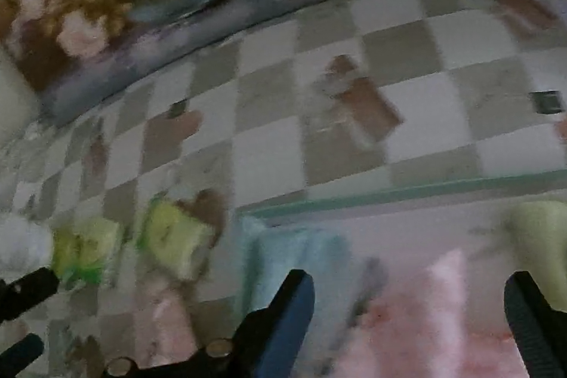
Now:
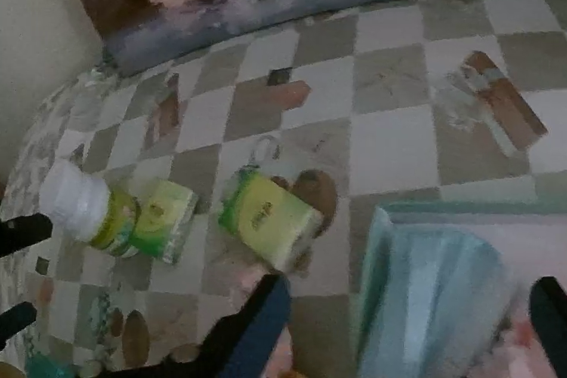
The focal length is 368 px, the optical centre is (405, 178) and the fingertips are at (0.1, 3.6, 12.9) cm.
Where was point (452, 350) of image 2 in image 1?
[315, 335]
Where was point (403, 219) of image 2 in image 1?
[279, 222]
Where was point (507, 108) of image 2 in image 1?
[365, 105]
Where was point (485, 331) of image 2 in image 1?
[341, 316]
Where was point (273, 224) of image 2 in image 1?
[174, 242]
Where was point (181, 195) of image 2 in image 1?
[108, 228]
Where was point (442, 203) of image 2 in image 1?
[305, 204]
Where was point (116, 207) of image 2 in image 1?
[60, 247]
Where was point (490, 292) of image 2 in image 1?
[344, 280]
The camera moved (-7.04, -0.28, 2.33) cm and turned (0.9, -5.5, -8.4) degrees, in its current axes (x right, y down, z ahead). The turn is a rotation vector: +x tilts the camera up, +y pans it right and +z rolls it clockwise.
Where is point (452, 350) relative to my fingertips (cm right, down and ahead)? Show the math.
Match in image 1: (315, 335)
Lens distortion: too large to triangulate
Estimated depth ~ 17.6 cm
Right of the camera ~ 2.4 cm
Down from the camera ~ 8.9 cm
From the fingertips = (right, down, depth) - fingertips = (2.4, 8.9, 17.6) - (0.1, 3.6, 12.9) = (2.3, 5.3, 4.7) cm
Would closing now pinch that exact spot? no
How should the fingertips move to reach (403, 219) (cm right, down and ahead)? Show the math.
Match in image 1: (279, 222)
Lens distortion: too large to triangulate
Estimated depth ~ 21.3 cm
Right of the camera = (x - centre x) * depth / focal length = (403 - 405) * 21.3 / 368 = -0.1 cm
Down from the camera = (y - centre y) * depth / focal length = (219 - 178) * 21.3 / 368 = 2.4 cm
From the fingertips = (right, down, depth) - fingertips = (-0.1, 2.4, 21.3) - (0.1, 3.6, 12.9) = (-0.2, -1.2, 8.4) cm
Would closing now pinch that exact spot? no
